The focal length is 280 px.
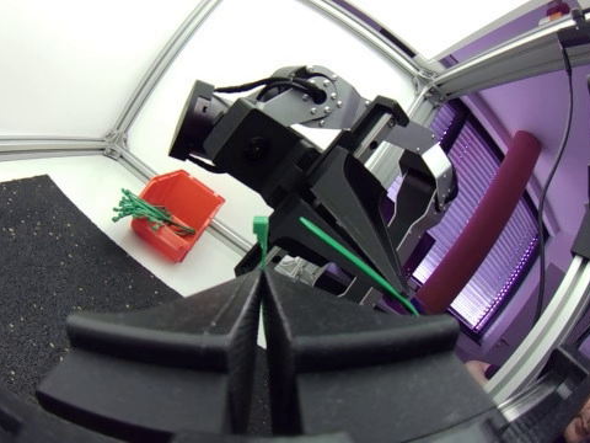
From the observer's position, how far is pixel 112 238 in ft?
1.436

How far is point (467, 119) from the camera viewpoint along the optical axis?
7.835ft

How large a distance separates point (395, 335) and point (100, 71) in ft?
2.525

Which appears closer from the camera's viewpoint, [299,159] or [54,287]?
[299,159]

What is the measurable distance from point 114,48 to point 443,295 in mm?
2586

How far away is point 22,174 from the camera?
1.104ft

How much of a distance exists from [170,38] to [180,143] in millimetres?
721

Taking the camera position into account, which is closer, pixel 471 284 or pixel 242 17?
pixel 242 17

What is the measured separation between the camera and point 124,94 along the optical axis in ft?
2.131

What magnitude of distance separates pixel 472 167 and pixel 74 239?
126.65 inches

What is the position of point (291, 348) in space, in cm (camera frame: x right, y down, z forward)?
(0.0, 2.0, 4.1)

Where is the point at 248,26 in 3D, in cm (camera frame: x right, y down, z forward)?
(-12.3, -58.3, 68.0)

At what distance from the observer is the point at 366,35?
0.674 m

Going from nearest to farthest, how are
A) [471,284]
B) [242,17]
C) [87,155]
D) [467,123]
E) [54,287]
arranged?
1. [54,287]
2. [87,155]
3. [242,17]
4. [467,123]
5. [471,284]

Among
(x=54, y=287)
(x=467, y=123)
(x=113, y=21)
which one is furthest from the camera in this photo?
(x=467, y=123)

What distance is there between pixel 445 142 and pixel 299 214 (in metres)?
2.834

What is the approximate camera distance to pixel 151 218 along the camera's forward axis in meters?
0.426

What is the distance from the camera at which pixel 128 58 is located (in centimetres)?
55.4

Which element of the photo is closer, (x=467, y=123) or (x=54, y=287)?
(x=54, y=287)

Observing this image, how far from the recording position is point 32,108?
351mm

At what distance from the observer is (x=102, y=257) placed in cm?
36.4

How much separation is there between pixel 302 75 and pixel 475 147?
3062 millimetres

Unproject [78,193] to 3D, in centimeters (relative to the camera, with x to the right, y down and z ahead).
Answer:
(-44.8, -5.0, 45.0)
